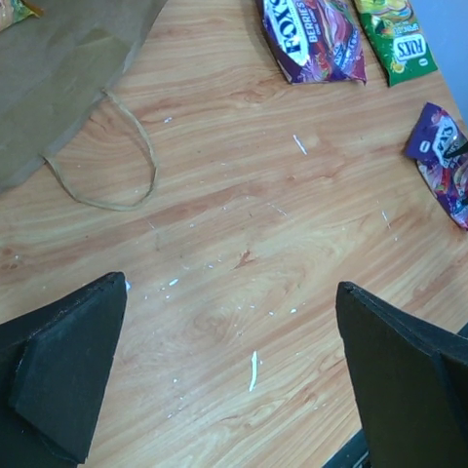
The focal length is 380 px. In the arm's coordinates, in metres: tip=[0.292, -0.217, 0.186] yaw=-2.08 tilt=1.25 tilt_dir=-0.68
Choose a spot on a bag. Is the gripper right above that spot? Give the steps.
Bag: pixel (3, 107)
Where the gripper would land: (127, 324)
Offset right in the image ≈ -0.114 m
Offset up in the image ≈ 0.151 m
Image right, in the arm's axes = (cos(yaw), sin(yaw)) = (cos(-2.08), sin(-2.08)) = (-0.487, -0.873)
Image up, in the arm's axes = (-sin(yaw), cos(yaw)) = (0.873, -0.487)
Move = offset right × image right + offset up × image up = -0.114 × (-0.487, -0.873) + 0.151 × (0.873, -0.487) = (0.187, 0.026) m
Goal = tip + move = (0.292, -0.217) + (0.187, 0.026) = (0.479, -0.191) m
Distance to move = √(0.187² + 0.026²) = 0.189 m
Lined up (within 0.02 m)? 0.189 ≥ 0.02, so no
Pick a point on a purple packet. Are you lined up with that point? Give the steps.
Purple packet: pixel (313, 34)
Where the gripper would land: (127, 324)
Offset right in the image ≈ 0.168 m
Offset up in the image ≈ 0.343 m
Image right, in the arm's axes = (cos(yaw), sin(yaw)) = (cos(-2.08), sin(-2.08)) = (-0.487, -0.873)
Image up, in the arm's axes = (-sin(yaw), cos(yaw)) = (0.873, -0.487)
Move = offset right × image right + offset up × image up = 0.168 × (-0.487, -0.873) + 0.343 × (0.873, -0.487) = (0.218, -0.314) m
Goal = tip + move = (0.292, -0.217) + (0.218, -0.314) = (0.510, -0.531) m
Distance to move = √(0.218² + (-0.314)²) = 0.382 m
Lined up (within 0.02 m)? 0.382 ≥ 0.02, so no
